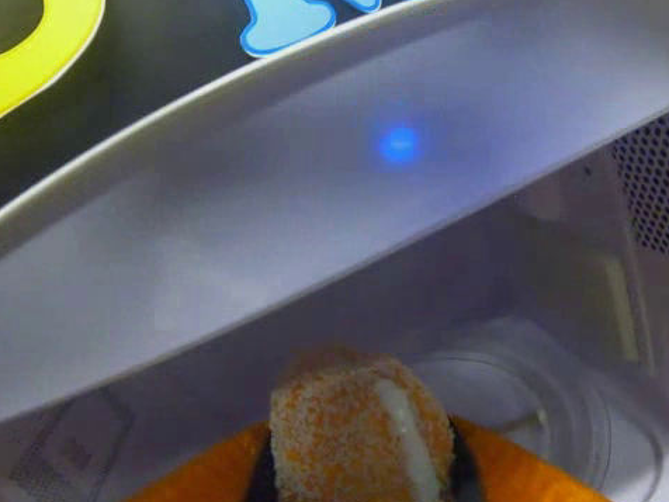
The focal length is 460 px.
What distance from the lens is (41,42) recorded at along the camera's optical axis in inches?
14.58

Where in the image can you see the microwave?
[526,187]

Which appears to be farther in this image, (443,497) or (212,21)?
(212,21)

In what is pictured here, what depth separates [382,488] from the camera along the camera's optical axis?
0.103 m

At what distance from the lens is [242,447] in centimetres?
12.2

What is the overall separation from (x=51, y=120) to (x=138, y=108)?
0.105 m

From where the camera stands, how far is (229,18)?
42.1cm

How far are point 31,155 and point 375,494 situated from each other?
49.4 centimetres

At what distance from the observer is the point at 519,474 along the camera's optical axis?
0.100m

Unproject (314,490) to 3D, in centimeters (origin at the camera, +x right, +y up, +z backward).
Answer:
(-0.6, -7.3, -10.6)

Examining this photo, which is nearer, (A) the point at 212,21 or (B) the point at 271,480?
(B) the point at 271,480

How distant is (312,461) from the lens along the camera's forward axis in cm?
11.2

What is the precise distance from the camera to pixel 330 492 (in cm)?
10.5

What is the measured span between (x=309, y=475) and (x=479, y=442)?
0.173 ft

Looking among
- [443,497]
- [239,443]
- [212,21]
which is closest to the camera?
[443,497]

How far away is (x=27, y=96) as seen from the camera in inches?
15.01

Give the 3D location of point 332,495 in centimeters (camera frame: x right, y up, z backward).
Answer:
(-0.1, -7.4, -10.4)

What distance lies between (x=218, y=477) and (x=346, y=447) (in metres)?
0.036
